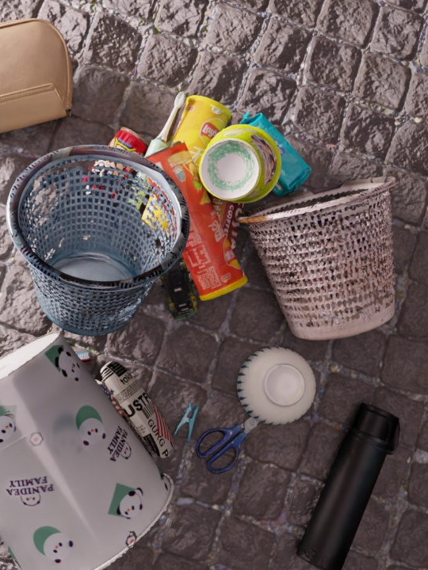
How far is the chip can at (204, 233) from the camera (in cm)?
100.4
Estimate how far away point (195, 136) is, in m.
1.040
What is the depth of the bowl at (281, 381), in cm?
106.1
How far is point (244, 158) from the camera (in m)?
0.924
